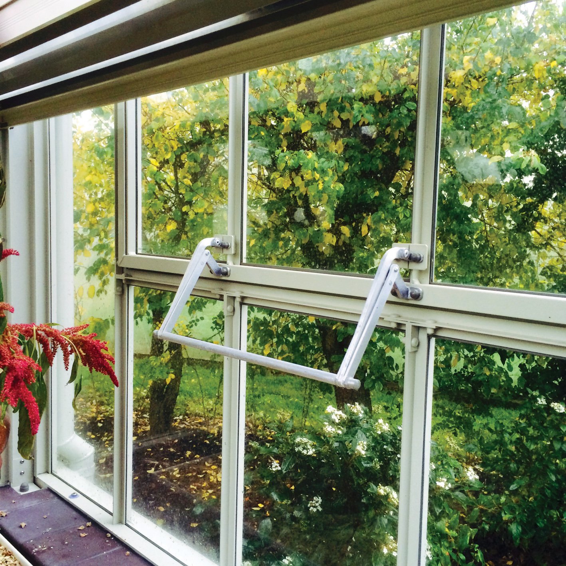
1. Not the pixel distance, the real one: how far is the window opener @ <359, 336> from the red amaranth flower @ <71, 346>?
0.69 metres
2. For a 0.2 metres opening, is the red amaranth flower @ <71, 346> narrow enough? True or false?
True
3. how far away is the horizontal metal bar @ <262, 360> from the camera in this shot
1.99 metres
